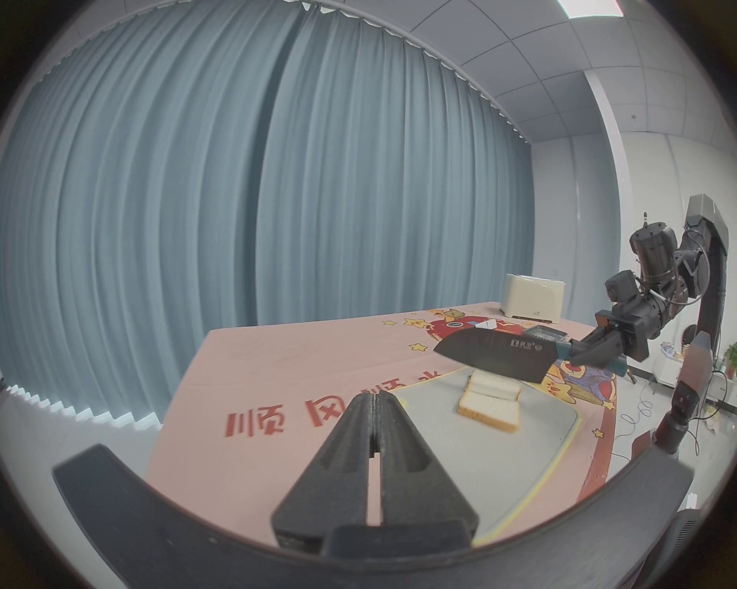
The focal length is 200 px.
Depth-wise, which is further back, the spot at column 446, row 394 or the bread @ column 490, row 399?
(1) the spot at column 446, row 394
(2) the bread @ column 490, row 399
(1)

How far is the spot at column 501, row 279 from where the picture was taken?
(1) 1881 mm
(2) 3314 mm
(1)

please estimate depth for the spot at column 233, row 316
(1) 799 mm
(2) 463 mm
(1)

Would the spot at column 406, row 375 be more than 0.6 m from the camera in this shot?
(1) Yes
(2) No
(2)

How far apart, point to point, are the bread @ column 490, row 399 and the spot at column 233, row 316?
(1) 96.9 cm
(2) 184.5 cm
(1)

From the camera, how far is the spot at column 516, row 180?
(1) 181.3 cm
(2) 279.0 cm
(1)

